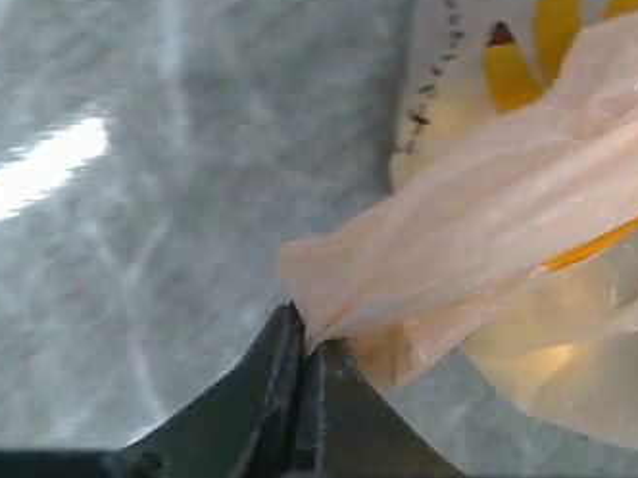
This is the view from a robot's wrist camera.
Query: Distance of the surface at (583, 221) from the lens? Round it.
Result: 5 in
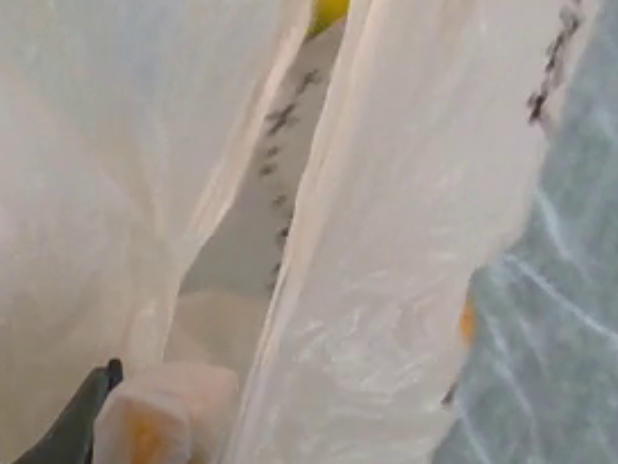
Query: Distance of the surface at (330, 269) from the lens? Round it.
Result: 6 in
